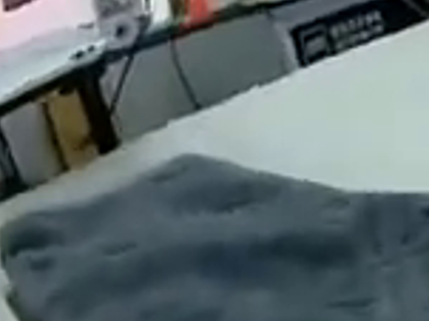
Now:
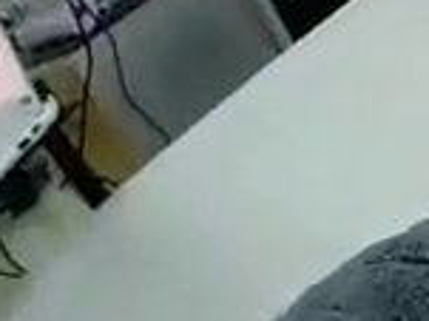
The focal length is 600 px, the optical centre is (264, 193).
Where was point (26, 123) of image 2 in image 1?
[83, 43]
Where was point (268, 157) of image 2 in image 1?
[289, 120]
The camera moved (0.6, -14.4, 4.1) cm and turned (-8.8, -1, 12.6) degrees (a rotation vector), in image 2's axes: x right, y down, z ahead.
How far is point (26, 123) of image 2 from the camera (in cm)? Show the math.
Same point in image 1: (83, 43)
Lens distortion: too large to triangulate
Estimated depth ≈ 57.3 cm
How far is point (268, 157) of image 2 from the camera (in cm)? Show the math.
Same point in image 1: (289, 120)
Lens distortion: small
Without the rotation = (289, 120) rotated by (8.8, 1, -12.6) degrees = (273, 20)
Parallax in y = 20 - 157 = -137 px
Pixels from centre = 20 - 193 = -173 px
Depth = (focal length * move down - pixels from centre * move ahead) / parallax = (600 * (-14.4) - (-173) * 4.1) / (-137) = (-8640 - (-709.3)) / (-137) = -7930.7 / (-137) = 57.9 cm
